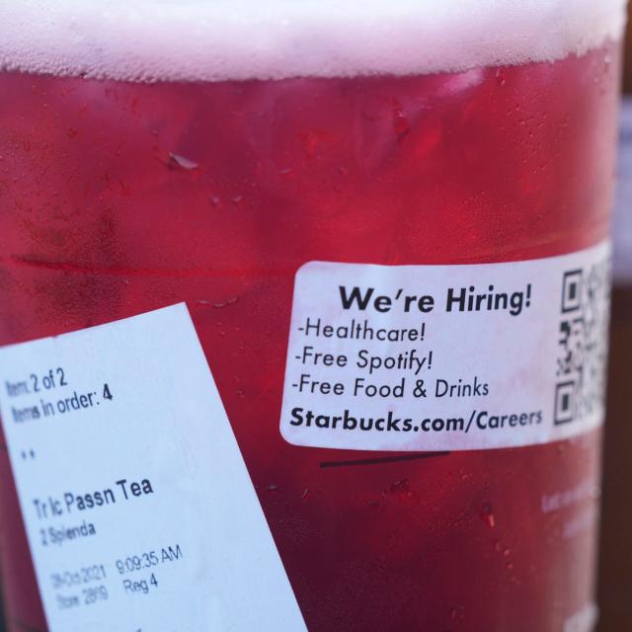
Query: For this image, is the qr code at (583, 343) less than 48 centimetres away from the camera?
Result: Yes
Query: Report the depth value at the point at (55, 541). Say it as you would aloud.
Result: Twenty-eight centimetres
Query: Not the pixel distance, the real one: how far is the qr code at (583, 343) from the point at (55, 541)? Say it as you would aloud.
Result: Seven centimetres
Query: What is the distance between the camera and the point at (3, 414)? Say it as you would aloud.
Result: Twenty-eight centimetres
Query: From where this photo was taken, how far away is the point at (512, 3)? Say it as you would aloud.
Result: Twenty-seven centimetres
